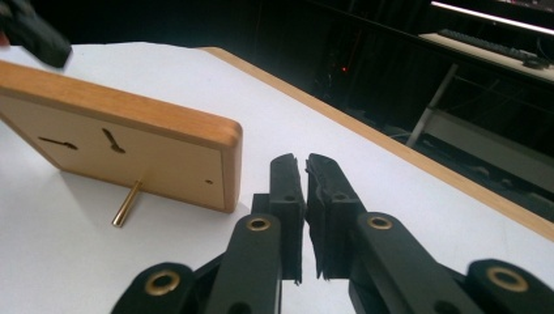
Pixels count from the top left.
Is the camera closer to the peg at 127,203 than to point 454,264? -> yes
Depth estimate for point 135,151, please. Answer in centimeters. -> 19.7
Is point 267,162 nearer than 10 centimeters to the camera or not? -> no
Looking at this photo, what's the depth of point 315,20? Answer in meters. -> 1.498
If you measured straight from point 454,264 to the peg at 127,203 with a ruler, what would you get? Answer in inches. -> 12.1
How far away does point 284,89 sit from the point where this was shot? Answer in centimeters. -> 57.6
